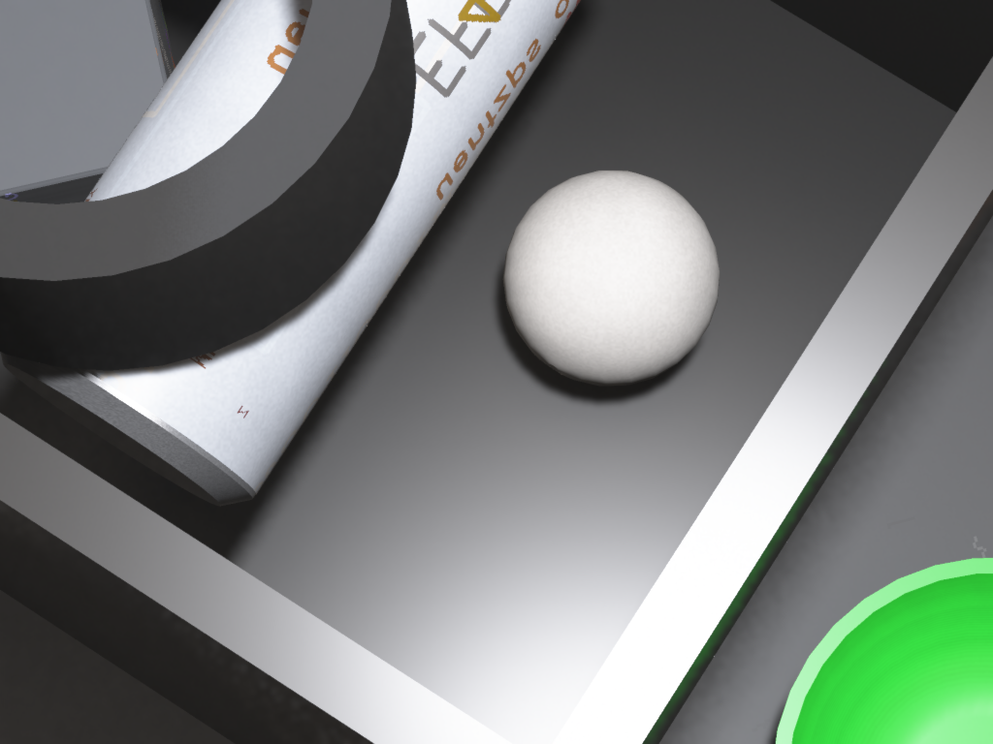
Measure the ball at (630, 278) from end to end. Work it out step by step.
True size ≈ 4.2 cm
Endpoints: (503, 278), (719, 278)
Size in the image = 719 - 503 = 216 px
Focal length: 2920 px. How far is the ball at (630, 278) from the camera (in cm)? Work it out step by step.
Depth = focal length × true size / size in the image = 2920 × 4.2 / 216 = 56.8 cm
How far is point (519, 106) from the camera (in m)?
0.610
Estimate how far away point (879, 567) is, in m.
0.591
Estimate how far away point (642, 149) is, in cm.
60.8
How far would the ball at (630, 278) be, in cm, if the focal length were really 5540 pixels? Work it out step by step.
Depth = focal length × true size / size in the image = 5540 × 4.2 / 216 = 107.7 cm
